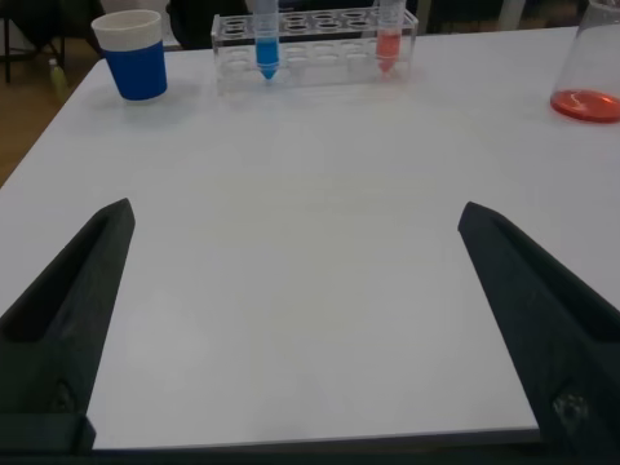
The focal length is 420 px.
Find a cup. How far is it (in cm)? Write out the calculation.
Pixel: (129, 30)
Edge pixels: (106, 58), (163, 53)
Span in pixels = sqrt((163 - 106)^2 + (58 - 53)^2) = 57 px
Actual span: about 6.3 cm
Distance from the camera = focal length * actual span / span in pixels = 420 * 6.3 / 57 = 46.4 cm
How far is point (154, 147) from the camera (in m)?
0.428
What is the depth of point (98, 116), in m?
0.486
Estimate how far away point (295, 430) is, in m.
0.216
